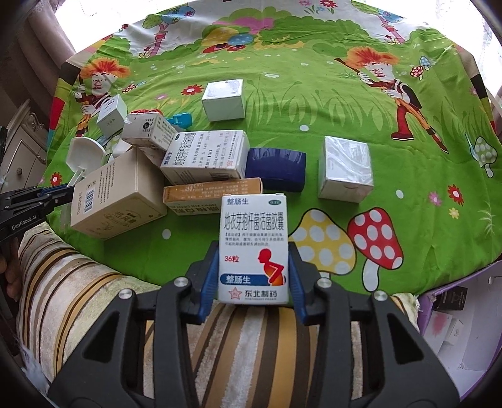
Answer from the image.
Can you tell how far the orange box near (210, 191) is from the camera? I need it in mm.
141 millimeters
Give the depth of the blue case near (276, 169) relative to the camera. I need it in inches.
6.0 inches
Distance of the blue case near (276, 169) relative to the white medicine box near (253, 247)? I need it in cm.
6.9 centimeters
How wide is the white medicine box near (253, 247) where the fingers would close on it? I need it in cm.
4.0 centimeters
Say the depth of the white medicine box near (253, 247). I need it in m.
0.108 meters
